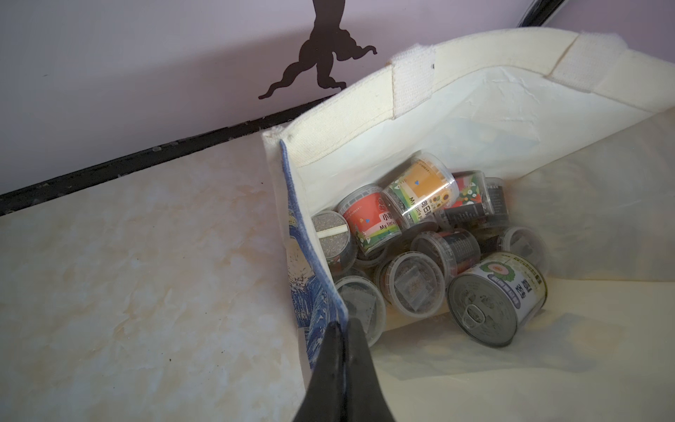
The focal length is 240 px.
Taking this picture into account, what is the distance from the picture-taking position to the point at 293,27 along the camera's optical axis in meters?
0.363

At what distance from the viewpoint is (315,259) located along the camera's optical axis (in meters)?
0.101

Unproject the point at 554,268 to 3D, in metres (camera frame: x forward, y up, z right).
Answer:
(0.318, -0.083, 0.291)

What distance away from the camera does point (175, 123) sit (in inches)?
15.43

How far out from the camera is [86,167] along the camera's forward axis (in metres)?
0.377

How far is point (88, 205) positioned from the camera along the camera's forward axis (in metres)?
0.353

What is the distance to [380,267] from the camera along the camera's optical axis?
29.9 centimetres

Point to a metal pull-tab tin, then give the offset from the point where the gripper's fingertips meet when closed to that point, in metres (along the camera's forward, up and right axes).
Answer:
[496,303], offset (0.154, -0.049, 0.166)

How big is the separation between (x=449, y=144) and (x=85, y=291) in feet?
1.674

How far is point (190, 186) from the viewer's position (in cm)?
38.5

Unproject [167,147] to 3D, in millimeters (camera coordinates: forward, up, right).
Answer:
(409, 90, -298)

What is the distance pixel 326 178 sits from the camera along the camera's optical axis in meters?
0.206

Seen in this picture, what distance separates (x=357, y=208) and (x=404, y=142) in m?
0.086

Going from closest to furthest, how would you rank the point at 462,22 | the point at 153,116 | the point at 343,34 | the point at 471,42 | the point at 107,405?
the point at 471,42 → the point at 107,405 → the point at 153,116 → the point at 343,34 → the point at 462,22

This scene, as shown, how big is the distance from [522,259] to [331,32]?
42.5 cm

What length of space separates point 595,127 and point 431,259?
0.656 ft

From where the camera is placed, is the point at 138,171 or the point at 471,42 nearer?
the point at 471,42

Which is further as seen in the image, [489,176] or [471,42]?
[489,176]
